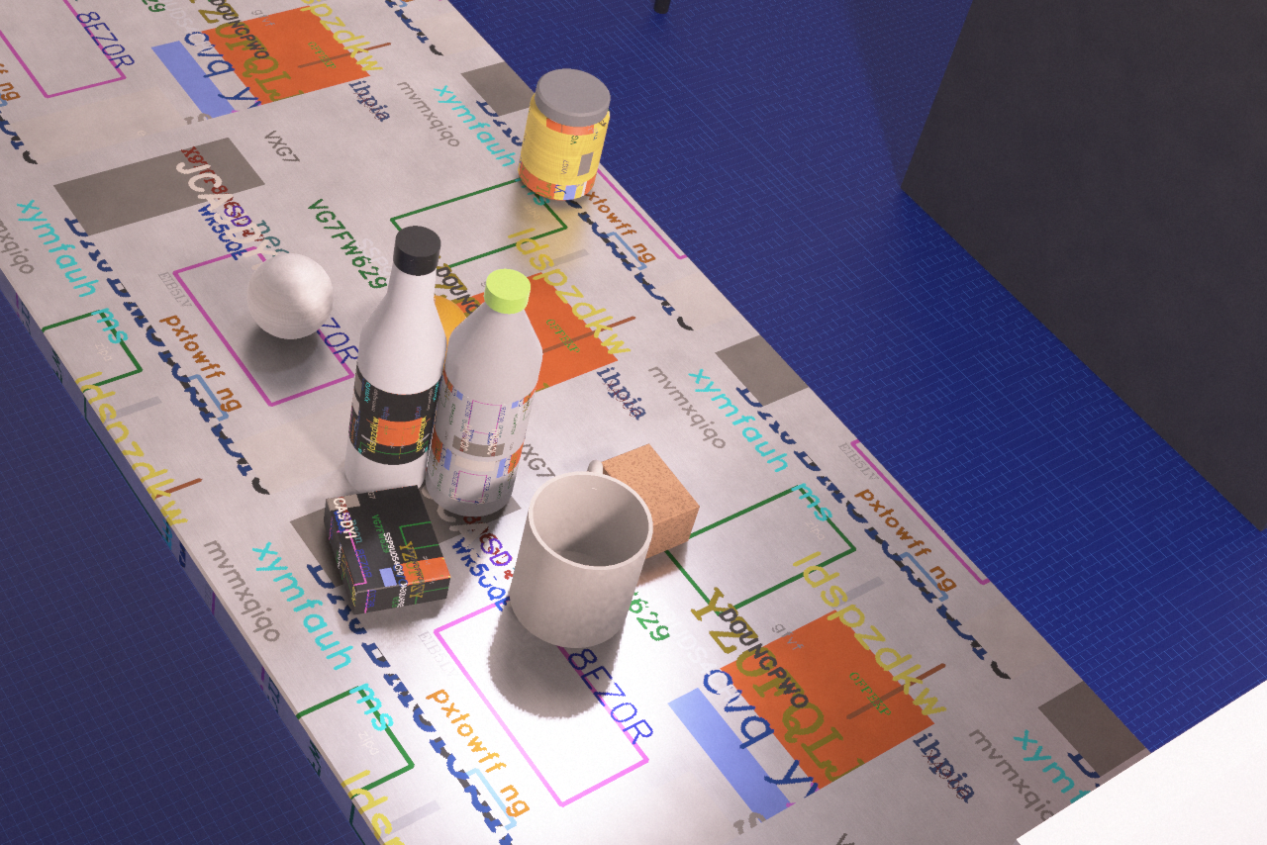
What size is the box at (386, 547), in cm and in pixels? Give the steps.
Real size ~ 7.2 cm
Endpoints: (338, 563), (434, 533)
Apparent size = sqrt((434 - 338)**2 + (563 - 533)**2) = 101 px
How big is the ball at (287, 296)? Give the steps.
Real size ~ 6.5 cm
Endpoints: (246, 296), (333, 296)
Apparent size = 333 - 246 = 87 px
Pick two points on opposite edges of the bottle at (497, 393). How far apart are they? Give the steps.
Real size ~ 6.4 cm
Endpoints: (442, 384), (532, 400)
Apparent size = sqrt((532 - 442)**2 + (400 - 384)**2) = 91 px
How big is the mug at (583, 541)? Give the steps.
Real size ~ 12.4 cm
Endpoints: (551, 643), (605, 475)
Apparent size = sqrt((605 - 551)**2 + (643 - 475)**2) = 176 px
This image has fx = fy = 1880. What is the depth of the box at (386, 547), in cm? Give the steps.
Distance = focal length * real size / apparent size = 1880 * 7.2 / 101 = 134.0 cm
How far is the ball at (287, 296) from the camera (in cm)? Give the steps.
Distance = focal length * real size / apparent size = 1880 * 6.5 / 87 = 140.5 cm
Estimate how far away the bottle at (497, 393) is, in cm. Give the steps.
Distance = focal length * real size / apparent size = 1880 * 6.4 / 91 = 132.2 cm
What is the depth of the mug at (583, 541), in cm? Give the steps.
Distance = focal length * real size / apparent size = 1880 * 12.4 / 176 = 132.5 cm
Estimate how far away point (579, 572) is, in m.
1.257
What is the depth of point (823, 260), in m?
3.089
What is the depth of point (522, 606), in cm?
131.5
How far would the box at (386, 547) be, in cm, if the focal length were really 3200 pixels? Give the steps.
Distance = focal length * real size / apparent size = 3200 * 7.2 / 101 = 228.1 cm
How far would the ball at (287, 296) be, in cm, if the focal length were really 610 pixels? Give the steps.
Distance = focal length * real size / apparent size = 610 * 6.5 / 87 = 45.6 cm
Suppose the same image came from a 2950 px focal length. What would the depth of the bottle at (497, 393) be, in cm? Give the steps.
Distance = focal length * real size / apparent size = 2950 * 6.4 / 91 = 207.5 cm
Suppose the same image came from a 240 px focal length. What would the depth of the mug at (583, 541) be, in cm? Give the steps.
Distance = focal length * real size / apparent size = 240 * 12.4 / 176 = 16.9 cm
